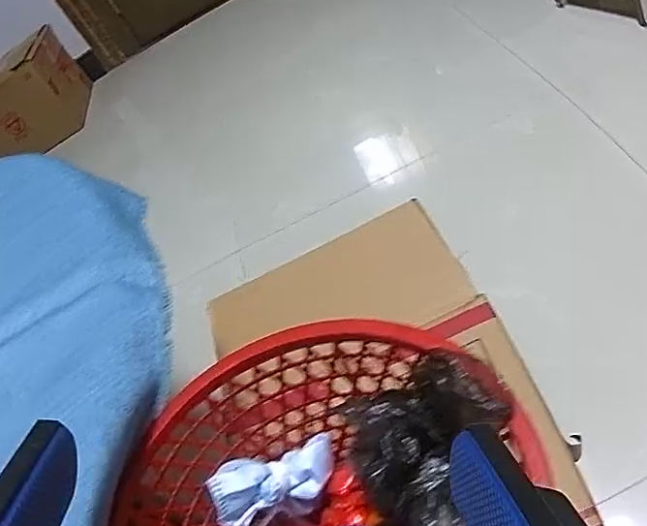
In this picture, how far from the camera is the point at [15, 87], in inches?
About 78.0 in.

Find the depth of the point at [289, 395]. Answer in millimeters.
367 mm.

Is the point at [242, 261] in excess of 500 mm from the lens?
Yes.

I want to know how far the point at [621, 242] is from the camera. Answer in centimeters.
Looks like 92.3 cm.

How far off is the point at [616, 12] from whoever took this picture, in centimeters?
Around 130.2 cm.

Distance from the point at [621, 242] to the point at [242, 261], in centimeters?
My estimate is 78.1 cm.

